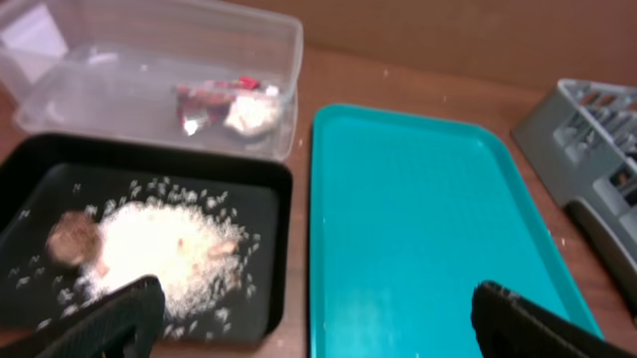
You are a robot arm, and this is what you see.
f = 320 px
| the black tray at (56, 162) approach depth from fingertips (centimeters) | 24 |
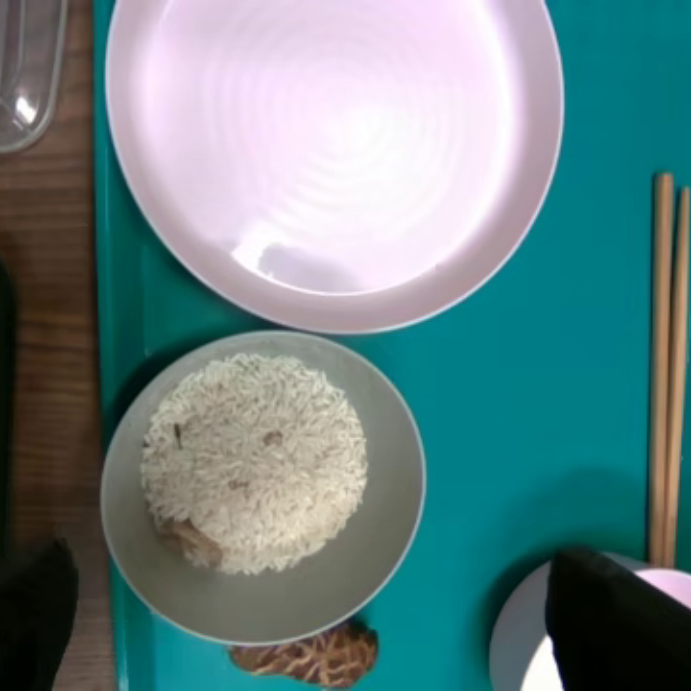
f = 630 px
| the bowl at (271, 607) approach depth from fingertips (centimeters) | 11 |
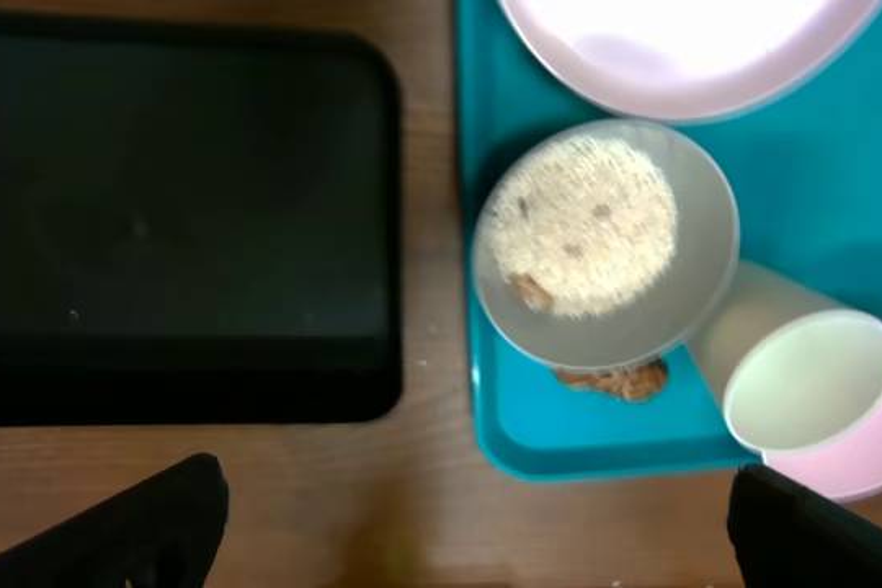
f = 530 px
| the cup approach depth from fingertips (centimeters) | 12 |
